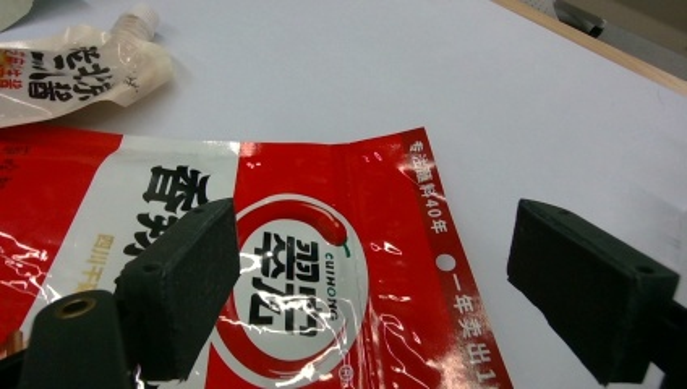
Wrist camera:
Which object lies further away from the lens, pixel (597, 78) or the red packet located at (341, 268)? pixel (597, 78)
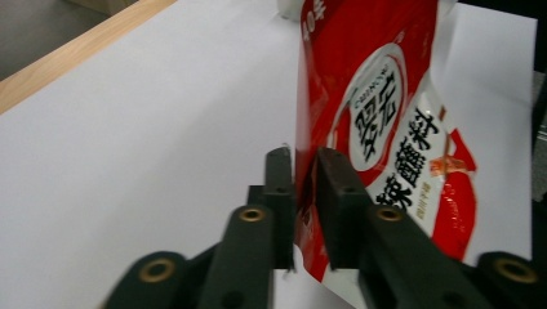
Which object lies further away from the lens, pixel (243, 184) or pixel (268, 80)? pixel (268, 80)
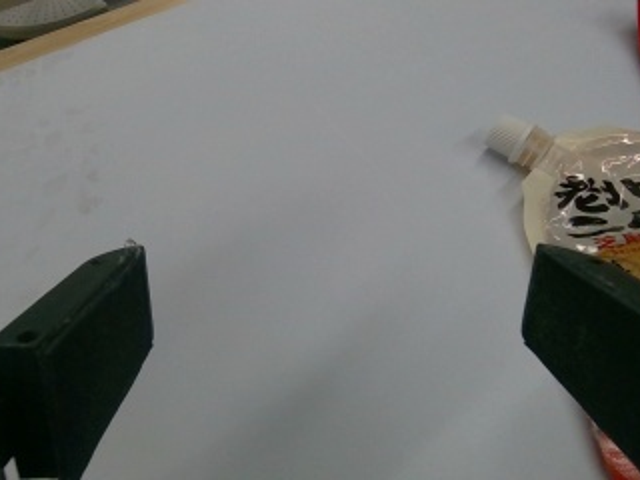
Which object lies further away from the lens, the pouch located at (627, 197) or pixel (199, 387)? pouch located at (627, 197)
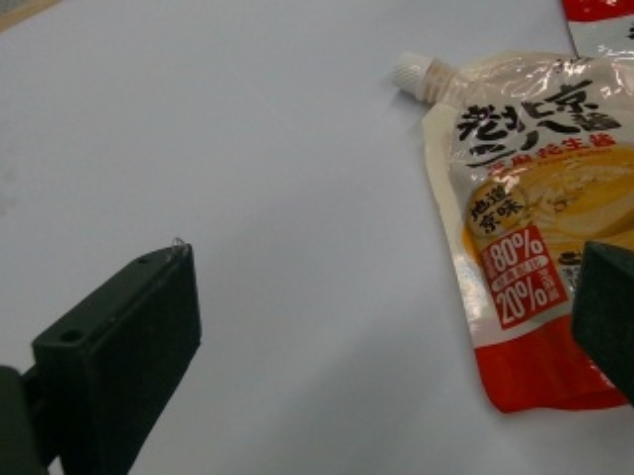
Which object lies further away from the lens, pixel (209, 58) or the spouted peanut-sauce pouch located at (555, 216)? pixel (209, 58)
